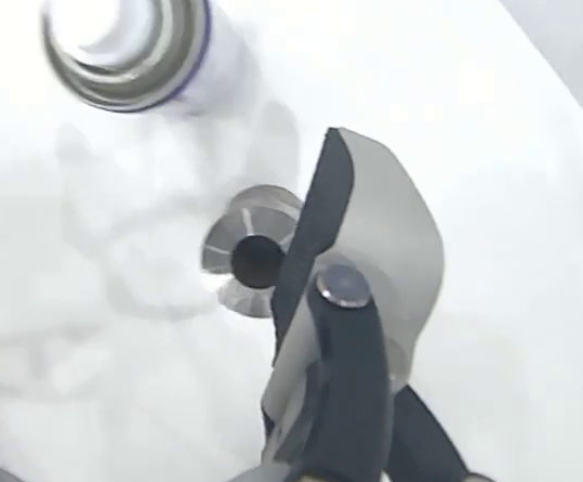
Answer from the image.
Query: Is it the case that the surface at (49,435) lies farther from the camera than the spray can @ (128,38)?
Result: Yes
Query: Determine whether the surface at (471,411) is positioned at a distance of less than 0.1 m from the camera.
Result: No
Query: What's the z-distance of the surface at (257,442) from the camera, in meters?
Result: 0.255
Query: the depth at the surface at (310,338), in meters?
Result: 0.083
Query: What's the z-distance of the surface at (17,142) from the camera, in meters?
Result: 0.222
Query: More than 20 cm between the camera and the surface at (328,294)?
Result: No
